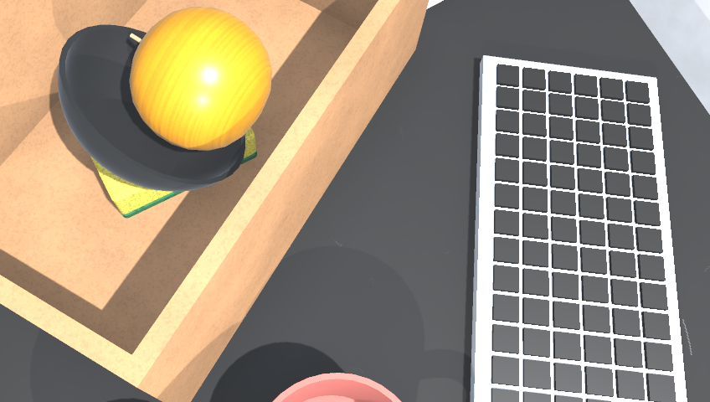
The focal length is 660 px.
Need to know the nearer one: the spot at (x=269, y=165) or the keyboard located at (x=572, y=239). The spot at (x=269, y=165)
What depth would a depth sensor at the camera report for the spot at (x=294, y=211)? Around 15.3 inches
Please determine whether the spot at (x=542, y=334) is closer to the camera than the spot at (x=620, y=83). Yep
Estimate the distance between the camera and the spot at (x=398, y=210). Around 17.6 inches
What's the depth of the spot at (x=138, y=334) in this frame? Around 15.7 inches
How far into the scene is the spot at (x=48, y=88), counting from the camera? Around 17.3 inches
